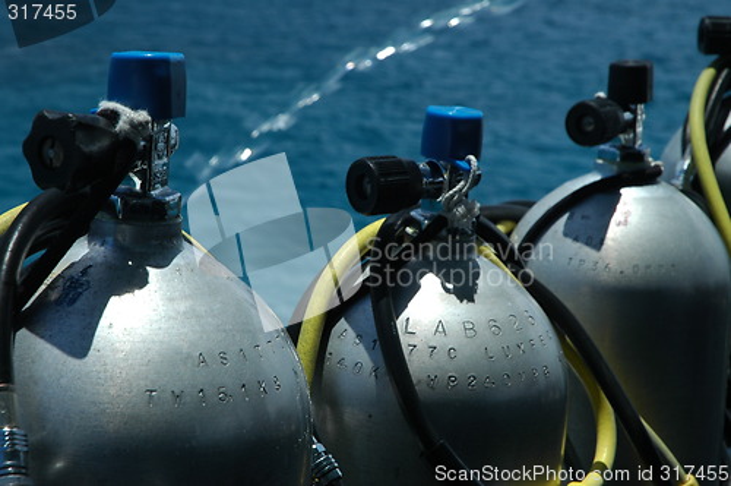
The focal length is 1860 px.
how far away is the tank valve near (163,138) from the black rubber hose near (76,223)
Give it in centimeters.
I'd say 7.9 cm.
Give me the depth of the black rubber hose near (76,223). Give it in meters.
Depth: 1.149 m.
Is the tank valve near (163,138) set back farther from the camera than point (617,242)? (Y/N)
N.
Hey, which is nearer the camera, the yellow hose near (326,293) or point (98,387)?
Point (98,387) sits closer.
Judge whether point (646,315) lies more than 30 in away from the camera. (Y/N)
Y.
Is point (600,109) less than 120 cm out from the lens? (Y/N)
N.
